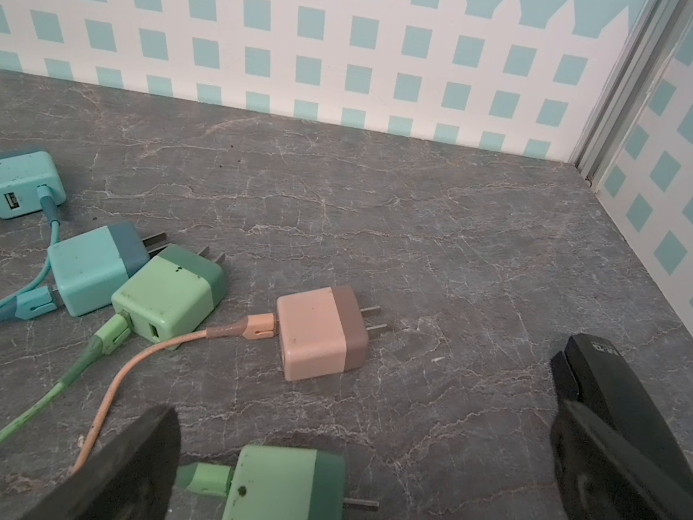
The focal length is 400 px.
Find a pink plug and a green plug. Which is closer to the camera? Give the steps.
Pink plug: at (323, 334), depth ≈ 21.2 cm
Green plug: at (279, 512), depth ≈ 15.3 cm
Compare the depths: 15.3 < 21.2
Closer: green plug
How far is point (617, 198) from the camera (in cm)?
44.7
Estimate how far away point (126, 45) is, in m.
0.467
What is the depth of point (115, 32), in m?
0.459
